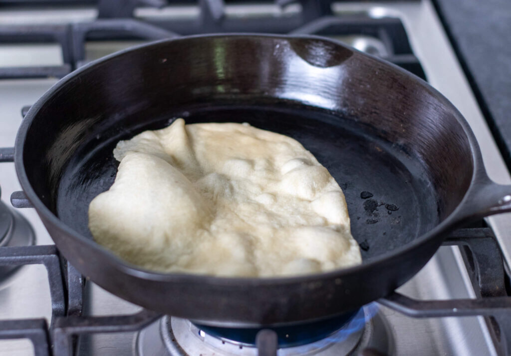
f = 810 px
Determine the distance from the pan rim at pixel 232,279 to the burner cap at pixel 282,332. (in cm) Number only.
8.8

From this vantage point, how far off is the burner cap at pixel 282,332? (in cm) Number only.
45.5

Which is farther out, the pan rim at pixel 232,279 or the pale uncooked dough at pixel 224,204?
pale uncooked dough

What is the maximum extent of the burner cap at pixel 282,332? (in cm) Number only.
9.2

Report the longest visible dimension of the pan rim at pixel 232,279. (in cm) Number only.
23.1

